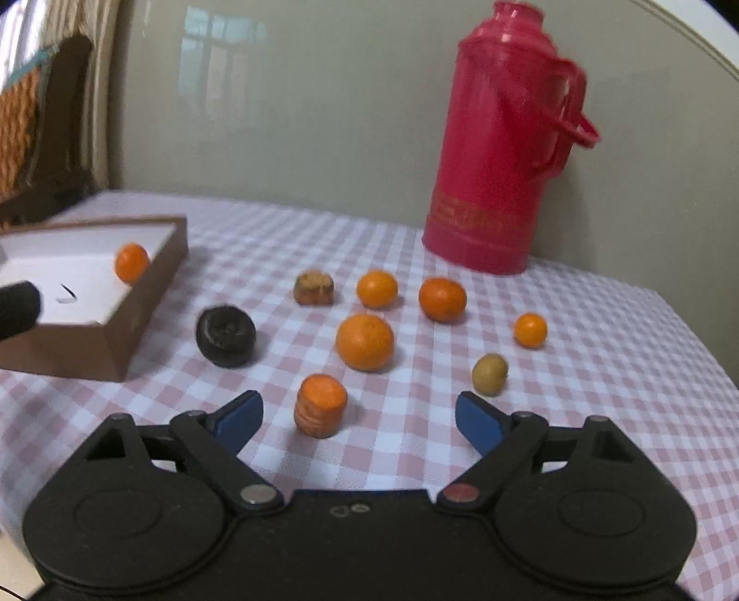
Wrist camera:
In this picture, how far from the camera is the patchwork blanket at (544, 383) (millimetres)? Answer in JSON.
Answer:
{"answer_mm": null}
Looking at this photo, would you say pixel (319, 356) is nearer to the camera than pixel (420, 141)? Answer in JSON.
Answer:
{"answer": true}
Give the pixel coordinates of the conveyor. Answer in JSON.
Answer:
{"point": null}
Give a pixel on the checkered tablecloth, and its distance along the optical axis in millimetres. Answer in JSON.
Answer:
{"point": [632, 385], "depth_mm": 241}
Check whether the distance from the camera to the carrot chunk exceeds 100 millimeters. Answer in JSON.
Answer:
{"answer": true}
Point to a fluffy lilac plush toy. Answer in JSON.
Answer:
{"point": null}
